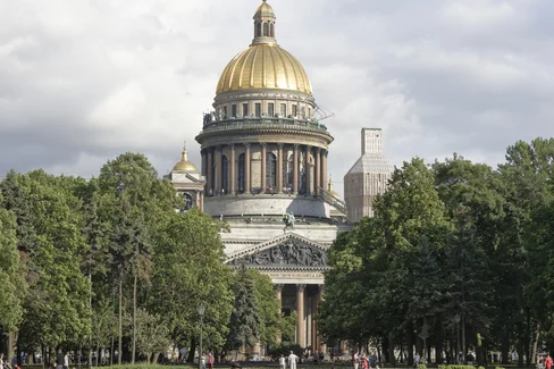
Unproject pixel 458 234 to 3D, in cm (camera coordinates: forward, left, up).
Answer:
(7978, -1046, -288)

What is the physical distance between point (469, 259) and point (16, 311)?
25838 millimetres

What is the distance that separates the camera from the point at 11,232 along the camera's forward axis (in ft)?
228

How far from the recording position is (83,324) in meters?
79.7

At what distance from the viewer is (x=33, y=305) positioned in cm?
7633

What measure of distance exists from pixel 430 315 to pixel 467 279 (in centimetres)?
293

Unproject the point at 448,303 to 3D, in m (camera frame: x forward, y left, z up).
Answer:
(78.72, -9.80, -6.79)

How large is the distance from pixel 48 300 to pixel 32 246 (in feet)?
10.3

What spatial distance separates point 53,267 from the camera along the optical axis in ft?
259

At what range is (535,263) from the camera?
7809 centimetres

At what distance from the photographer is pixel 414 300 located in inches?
3086

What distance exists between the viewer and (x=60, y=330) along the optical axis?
7882 centimetres

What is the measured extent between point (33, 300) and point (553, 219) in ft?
95.3

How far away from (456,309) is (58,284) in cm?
2282

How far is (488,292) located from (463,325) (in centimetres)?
239

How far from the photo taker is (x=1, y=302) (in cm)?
6752

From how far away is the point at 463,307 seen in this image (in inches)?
3089

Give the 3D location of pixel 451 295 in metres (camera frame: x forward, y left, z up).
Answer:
(78.16, -9.86, -6.30)
